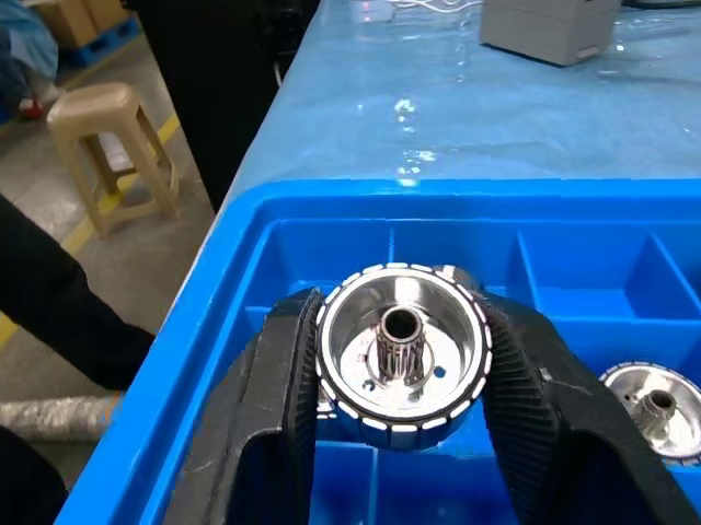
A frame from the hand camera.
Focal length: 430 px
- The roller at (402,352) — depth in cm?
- 7.9 centimeters
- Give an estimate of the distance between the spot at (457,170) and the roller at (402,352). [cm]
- 22.5 centimeters
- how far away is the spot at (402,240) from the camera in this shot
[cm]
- 18.6 centimeters
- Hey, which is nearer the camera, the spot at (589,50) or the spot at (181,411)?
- the spot at (181,411)
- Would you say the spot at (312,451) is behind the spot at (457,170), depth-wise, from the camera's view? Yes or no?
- no
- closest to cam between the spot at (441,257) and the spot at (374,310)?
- the spot at (374,310)
